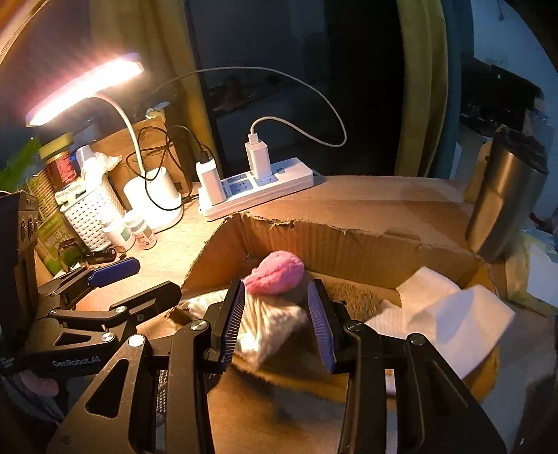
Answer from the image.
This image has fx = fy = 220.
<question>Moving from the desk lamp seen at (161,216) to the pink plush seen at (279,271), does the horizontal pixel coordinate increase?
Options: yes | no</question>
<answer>yes</answer>
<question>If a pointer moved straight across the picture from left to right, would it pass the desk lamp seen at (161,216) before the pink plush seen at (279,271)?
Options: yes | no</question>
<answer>yes</answer>
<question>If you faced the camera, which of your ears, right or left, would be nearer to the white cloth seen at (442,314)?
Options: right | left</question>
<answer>left</answer>
